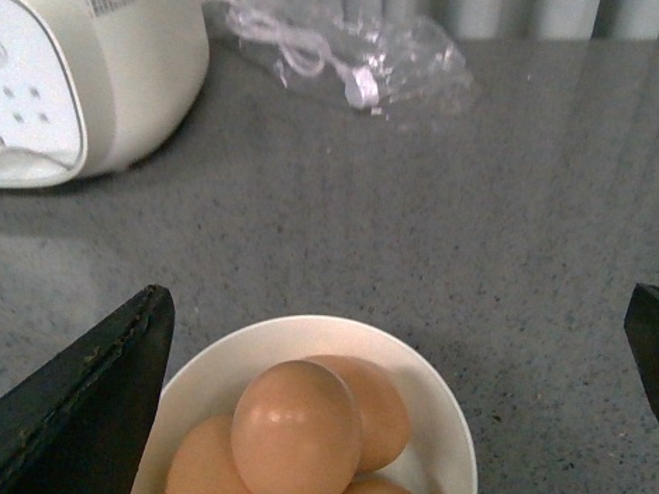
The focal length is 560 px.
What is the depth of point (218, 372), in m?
0.223
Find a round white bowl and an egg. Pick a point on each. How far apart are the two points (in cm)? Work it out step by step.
Round white bowl: at (435, 467), depth ~ 20.3 cm
Egg: at (299, 428), depth ~ 16.5 cm
Difference in the image plane ~ 5.7 cm
Depth difference = 20.3 - 16.5 = 3.8 cm
Distance = sqrt(difference in the image plane**2 + depth difference**2) = sqrt(5.7**2 + 3.8**2) = 6.9 cm
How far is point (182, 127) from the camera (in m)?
0.449
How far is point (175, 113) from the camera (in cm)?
40.1
